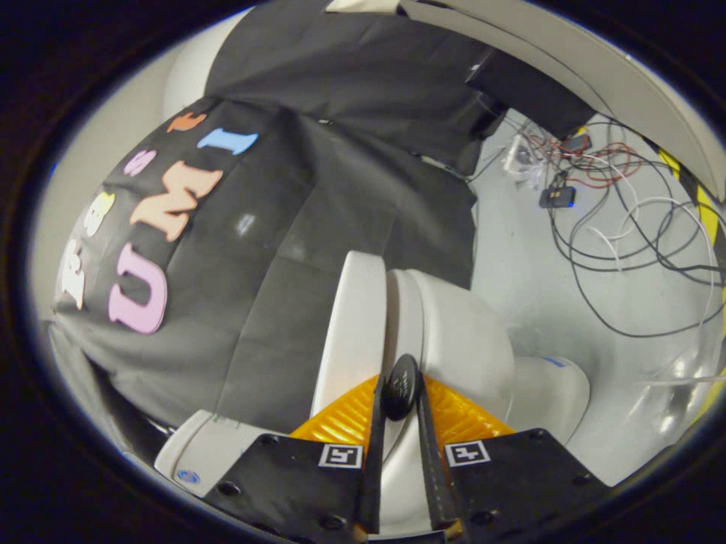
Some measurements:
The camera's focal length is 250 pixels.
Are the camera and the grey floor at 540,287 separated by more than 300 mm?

Yes

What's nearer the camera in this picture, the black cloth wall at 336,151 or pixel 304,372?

Pixel 304,372

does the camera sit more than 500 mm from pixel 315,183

Yes

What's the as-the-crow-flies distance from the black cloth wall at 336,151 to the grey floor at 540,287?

Roughly 944 mm

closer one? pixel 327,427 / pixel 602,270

Pixel 327,427

